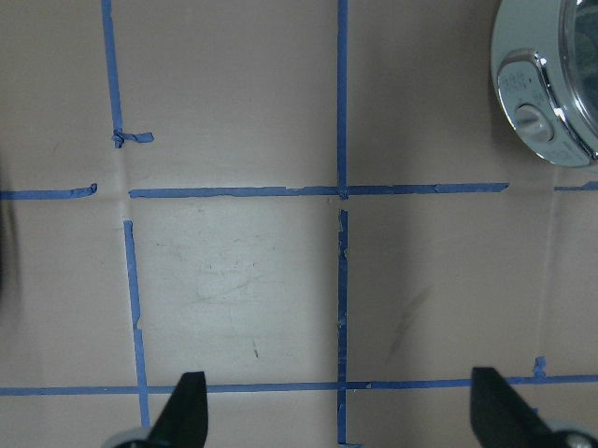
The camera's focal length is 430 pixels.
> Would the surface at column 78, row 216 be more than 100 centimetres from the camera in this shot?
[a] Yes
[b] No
b
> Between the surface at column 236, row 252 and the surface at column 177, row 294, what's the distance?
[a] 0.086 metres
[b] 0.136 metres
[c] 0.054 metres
a
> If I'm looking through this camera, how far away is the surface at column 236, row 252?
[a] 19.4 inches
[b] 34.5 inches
a
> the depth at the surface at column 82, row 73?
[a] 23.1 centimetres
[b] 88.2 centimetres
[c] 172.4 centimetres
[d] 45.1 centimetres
d
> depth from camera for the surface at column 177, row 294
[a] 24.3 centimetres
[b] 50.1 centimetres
b
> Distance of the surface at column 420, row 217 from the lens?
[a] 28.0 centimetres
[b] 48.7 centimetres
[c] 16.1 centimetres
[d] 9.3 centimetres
b
